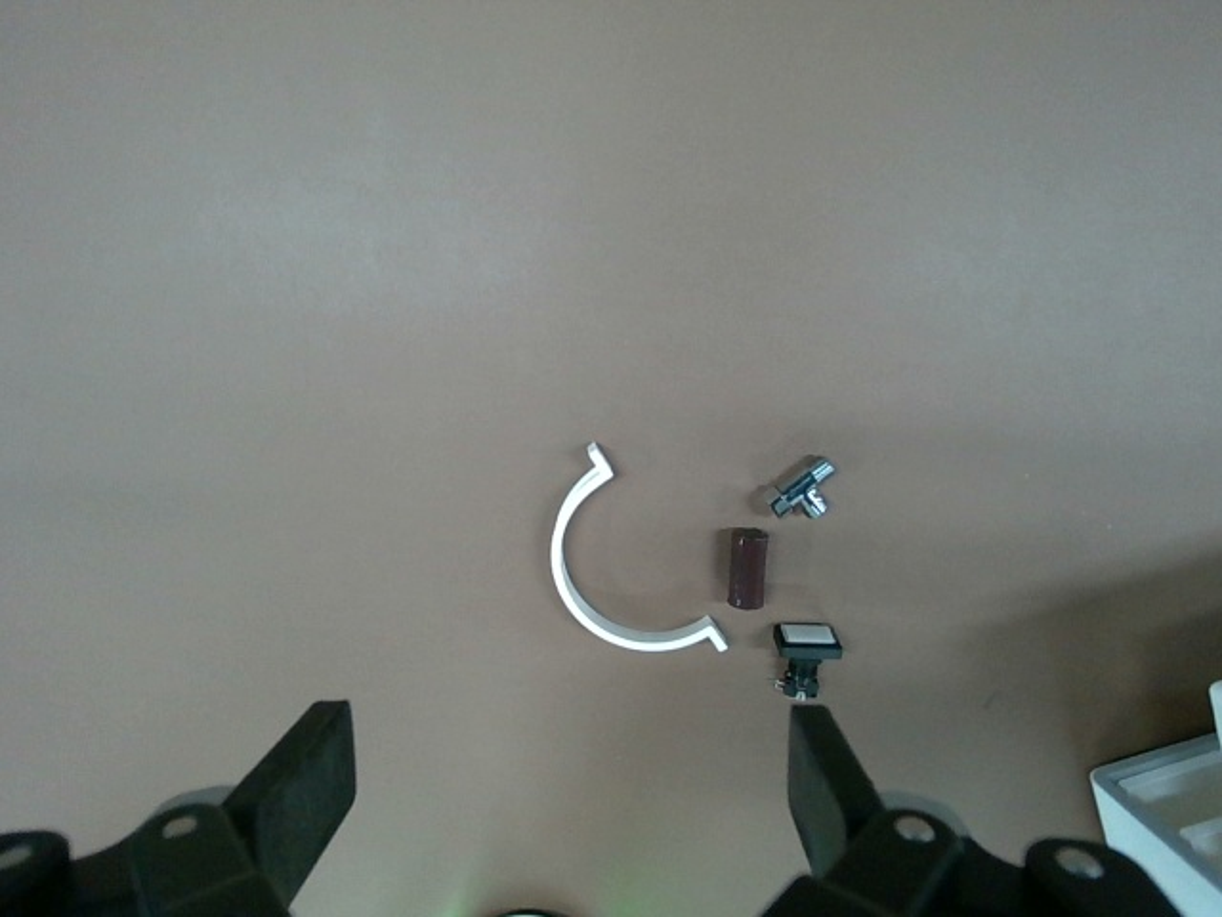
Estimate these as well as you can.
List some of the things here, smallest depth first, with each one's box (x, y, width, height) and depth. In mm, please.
- white curved plastic hook: [550, 443, 177, 208]; 580 mm
- dark brown cylinder: [727, 527, 42, 82]; 587 mm
- black electronic component: [773, 623, 71, 78]; 596 mm
- white plastic box: [1090, 732, 132, 185]; 614 mm

